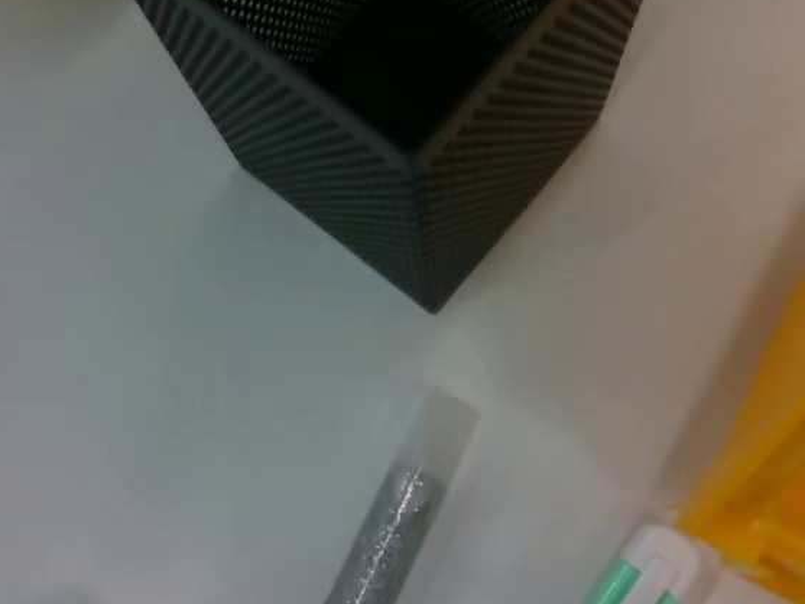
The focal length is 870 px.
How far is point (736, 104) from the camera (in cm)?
23.3
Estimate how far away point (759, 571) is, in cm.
15.7
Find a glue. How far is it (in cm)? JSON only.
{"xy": [385, 555], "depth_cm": 20.6}
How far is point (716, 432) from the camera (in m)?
0.214
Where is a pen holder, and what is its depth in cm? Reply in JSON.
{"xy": [416, 124], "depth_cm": 23.8}
